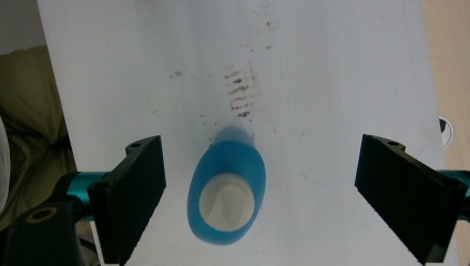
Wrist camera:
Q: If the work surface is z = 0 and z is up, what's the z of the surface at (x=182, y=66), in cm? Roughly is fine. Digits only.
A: 0
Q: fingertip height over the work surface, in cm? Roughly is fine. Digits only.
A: 22
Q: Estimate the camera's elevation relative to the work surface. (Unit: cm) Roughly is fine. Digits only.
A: 33
